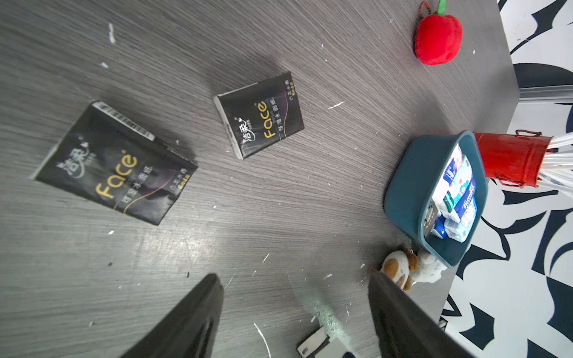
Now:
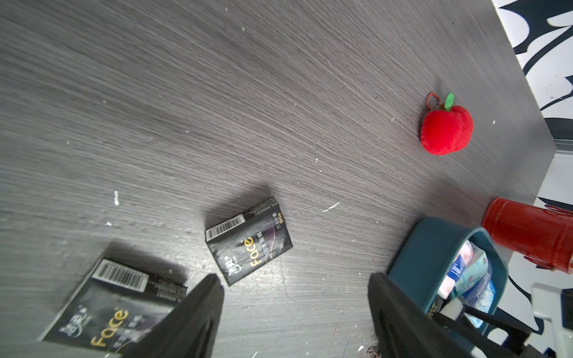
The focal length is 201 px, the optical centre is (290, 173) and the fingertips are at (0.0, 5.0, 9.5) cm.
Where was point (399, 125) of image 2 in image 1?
[396, 30]
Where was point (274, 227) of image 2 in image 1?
[286, 97]
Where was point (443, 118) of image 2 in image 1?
[436, 22]
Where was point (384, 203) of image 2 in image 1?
[383, 114]
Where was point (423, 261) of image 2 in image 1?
[419, 169]
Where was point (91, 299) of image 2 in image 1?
[93, 134]
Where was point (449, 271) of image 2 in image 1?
[444, 174]
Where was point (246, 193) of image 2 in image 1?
[254, 67]
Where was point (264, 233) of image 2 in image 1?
[277, 101]
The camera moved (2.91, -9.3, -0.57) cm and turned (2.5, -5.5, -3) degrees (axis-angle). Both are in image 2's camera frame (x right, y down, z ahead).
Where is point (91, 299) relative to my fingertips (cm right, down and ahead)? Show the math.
Match in image 1: (93, 134)
Lens distortion: small
Without the rotation = (93, 134) rotated by (-2.5, 5.5, 3) degrees = (131, 137)
Disparity in y = 137 - 299 = -162 px
Pixels from centre = 137 - 173 = -36 px
Depth = (focal length * move down - pixels from centre * move ahead) / disparity = (201 * (-9.3) - (-36) * (-0.57)) / (-162) = (-1869.3 - 20.52) / (-162) = -1889.82 / (-162) = 11.7 cm
Right of the camera: about -11.7 cm
Down from the camera: about 7.0 cm
Offset = (right, down, depth) - fingertips = (-11.7, 7.0, 11.7) - (0.0, 5.0, 9.5) = (-11.7, 2.0, 2.2) cm
Would closing now pinch that exact spot? no
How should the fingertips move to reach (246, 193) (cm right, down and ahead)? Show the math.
Match in image 1: (254, 67)
Lens distortion: small
Without the rotation = (254, 67) rotated by (-2.5, 5.5, 3) degrees = (279, 78)
Disparity in y = 78 - 193 = -115 px
Pixels from centre = 78 - 173 = -95 px
Depth = (focal length * move down - pixels from centre * move ahead) / disparity = (201 * (-9.3) - (-95) * (-0.57)) / (-115) = (-1869.3 - 54.15) / (-115) = -1923.45 / (-115) = 16.7 cm
Right of the camera = (x - centre x) * depth / focal length = (246 - 290) * 16.7 / 201 = -3.7 cm
Down from the camera = (y - centre y) * depth / focal length = (193 - 173) * 16.7 / 201 = 1.7 cm
Offset = (right, down, depth) - fingertips = (-3.7, 1.7, 16.7) - (0.0, 5.0, 9.5) = (-3.7, -3.3, 7.2) cm
Would closing now pinch that exact spot? no
